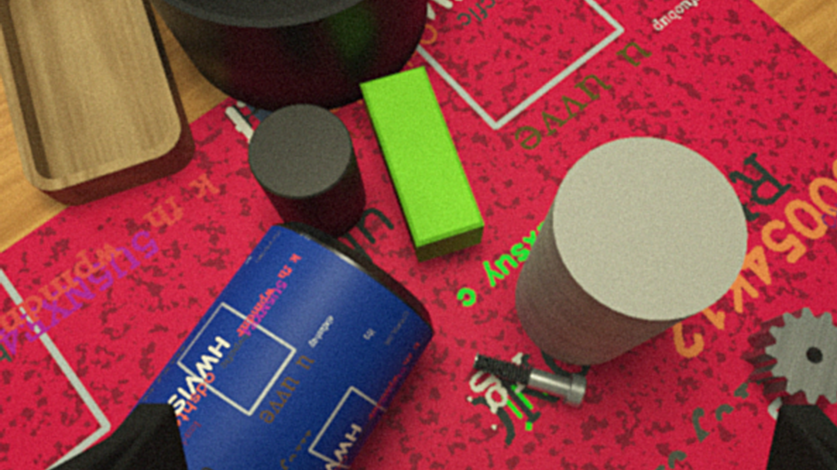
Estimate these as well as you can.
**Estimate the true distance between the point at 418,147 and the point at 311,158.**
approximately 4 centimetres

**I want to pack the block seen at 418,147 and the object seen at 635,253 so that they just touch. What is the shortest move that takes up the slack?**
approximately 2 centimetres

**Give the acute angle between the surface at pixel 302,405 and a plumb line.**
approximately 61 deg

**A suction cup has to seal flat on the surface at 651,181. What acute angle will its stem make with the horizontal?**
approximately 90 deg

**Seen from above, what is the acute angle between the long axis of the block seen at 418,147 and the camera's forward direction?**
approximately 14 deg

